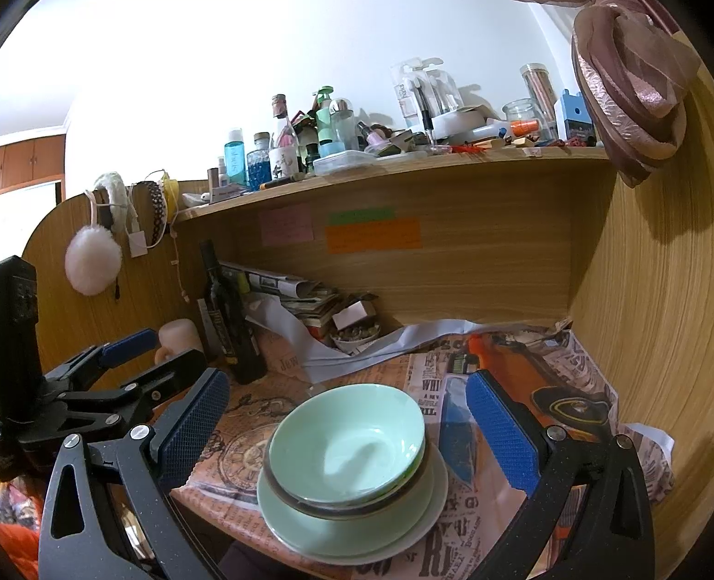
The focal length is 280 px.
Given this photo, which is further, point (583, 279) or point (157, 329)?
point (157, 329)

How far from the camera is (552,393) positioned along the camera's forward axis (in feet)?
1.119

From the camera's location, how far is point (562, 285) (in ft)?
1.537

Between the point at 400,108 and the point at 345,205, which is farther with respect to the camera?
the point at 345,205

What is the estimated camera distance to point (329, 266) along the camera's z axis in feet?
2.118

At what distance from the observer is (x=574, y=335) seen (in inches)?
16.90

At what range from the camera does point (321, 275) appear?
0.658 meters

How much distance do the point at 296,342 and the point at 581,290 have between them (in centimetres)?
56.0

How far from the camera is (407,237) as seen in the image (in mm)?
563

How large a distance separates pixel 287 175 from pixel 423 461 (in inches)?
16.50

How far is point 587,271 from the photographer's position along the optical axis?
1.207 feet

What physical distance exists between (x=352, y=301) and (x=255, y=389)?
0.854 feet

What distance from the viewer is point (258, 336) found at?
21.59 inches

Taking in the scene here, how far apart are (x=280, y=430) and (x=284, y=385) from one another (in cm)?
24.2

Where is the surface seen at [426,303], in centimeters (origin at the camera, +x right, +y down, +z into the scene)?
(14.7, 2.8, 59.1)

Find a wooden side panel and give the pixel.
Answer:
[653,334]

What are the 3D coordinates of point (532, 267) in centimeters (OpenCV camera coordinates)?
(34.9, -4.5, 48.7)

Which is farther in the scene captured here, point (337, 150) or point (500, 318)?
point (500, 318)
